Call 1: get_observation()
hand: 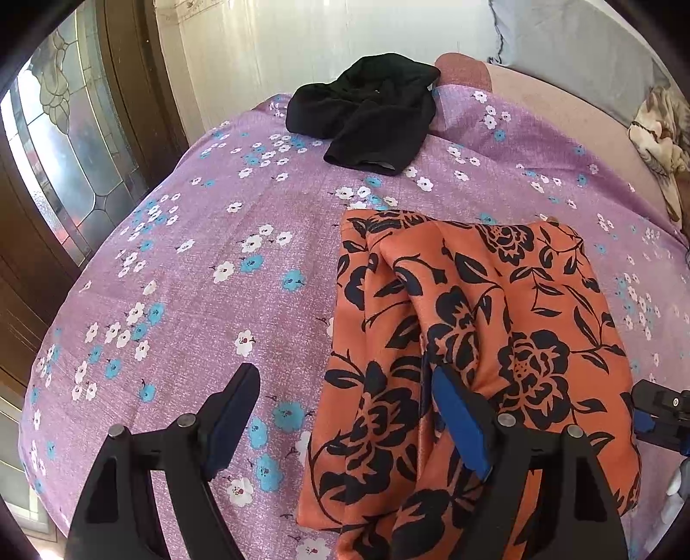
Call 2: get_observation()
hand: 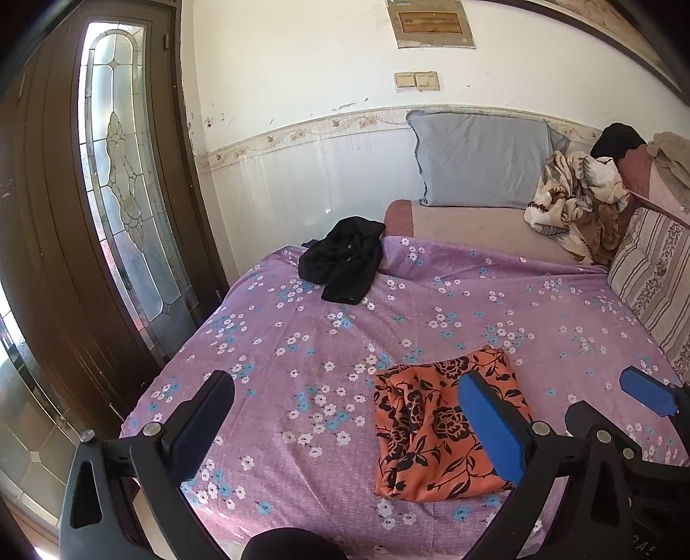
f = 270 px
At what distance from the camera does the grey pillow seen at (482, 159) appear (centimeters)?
The grey pillow seen at (482, 159) has a depth from the camera of 75.0 centimeters.

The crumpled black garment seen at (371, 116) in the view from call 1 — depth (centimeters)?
The z-distance from the camera to the crumpled black garment seen at (371, 116) in the view from call 1 is 32.9 centimeters.

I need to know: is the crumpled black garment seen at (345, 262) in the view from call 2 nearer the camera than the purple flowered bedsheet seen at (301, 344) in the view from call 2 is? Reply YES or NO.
NO.

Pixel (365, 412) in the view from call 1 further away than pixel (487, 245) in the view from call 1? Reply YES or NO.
NO.

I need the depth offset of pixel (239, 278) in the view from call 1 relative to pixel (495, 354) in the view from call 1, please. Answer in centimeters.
How much farther pixel (239, 278) in the view from call 1 is than pixel (495, 354) in the view from call 1 from the camera: 11.9 centimeters.

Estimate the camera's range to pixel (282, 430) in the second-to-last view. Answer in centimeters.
Pixel (282, 430) in the second-to-last view has a depth from the camera of 14.8 centimeters.

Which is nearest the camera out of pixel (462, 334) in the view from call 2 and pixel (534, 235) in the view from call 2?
Comparing pixel (462, 334) in the view from call 2 and pixel (534, 235) in the view from call 2, the smaller distance from the camera belongs to pixel (462, 334) in the view from call 2.

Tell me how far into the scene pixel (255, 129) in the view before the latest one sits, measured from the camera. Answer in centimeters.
In camera coordinates, pixel (255, 129) in the view before the latest one has a depth of 46.0 centimeters.

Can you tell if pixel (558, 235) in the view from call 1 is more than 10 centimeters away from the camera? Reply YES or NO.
YES.

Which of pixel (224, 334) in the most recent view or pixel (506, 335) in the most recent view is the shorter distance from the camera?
From the camera's viewpoint, the closer of pixel (224, 334) in the most recent view and pixel (506, 335) in the most recent view is pixel (506, 335) in the most recent view.

